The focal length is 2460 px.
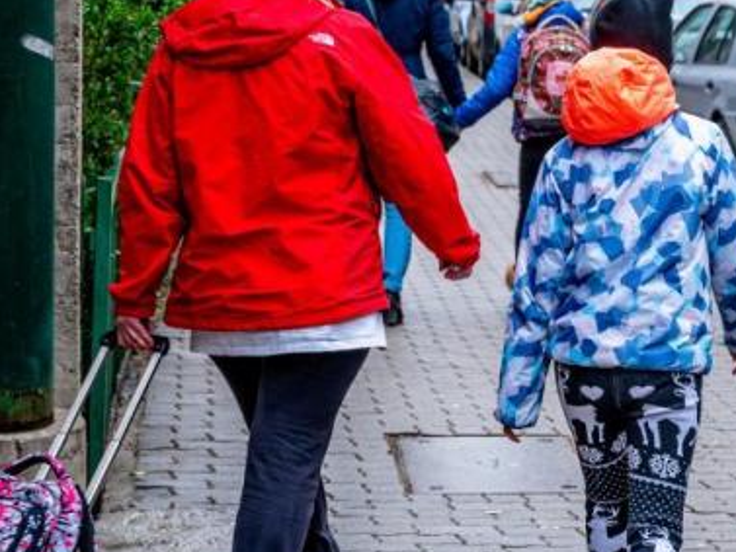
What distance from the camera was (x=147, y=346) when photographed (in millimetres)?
5533

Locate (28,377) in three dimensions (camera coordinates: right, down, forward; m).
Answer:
(-0.93, 0.28, 6.70)

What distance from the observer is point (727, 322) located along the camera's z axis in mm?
5770

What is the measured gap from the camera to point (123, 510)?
761 cm

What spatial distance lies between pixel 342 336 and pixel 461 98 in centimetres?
635

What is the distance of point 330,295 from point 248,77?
0.51 meters

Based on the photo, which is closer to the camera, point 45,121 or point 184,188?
point 184,188

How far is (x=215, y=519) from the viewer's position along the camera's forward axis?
7522 mm

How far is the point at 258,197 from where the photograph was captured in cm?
541

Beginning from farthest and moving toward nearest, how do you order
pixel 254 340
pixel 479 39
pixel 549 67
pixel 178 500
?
pixel 479 39 > pixel 549 67 > pixel 178 500 > pixel 254 340

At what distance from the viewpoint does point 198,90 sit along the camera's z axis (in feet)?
17.9

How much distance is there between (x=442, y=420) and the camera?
927cm

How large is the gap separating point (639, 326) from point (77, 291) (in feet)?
7.81

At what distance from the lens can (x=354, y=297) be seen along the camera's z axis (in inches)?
214

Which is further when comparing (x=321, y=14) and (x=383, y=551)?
(x=383, y=551)

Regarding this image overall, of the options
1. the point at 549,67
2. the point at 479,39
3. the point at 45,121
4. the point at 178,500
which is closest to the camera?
the point at 45,121

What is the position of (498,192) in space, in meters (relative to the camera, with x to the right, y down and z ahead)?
(0.95, -0.61, 18.04)

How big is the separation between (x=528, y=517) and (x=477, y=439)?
1.22 metres

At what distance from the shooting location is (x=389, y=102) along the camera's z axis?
17.9ft

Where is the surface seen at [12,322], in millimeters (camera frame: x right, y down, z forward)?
(-961, 127, 6641)

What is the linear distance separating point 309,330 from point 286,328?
52 millimetres

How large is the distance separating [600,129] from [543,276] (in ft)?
1.16

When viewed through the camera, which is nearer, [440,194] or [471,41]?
[440,194]
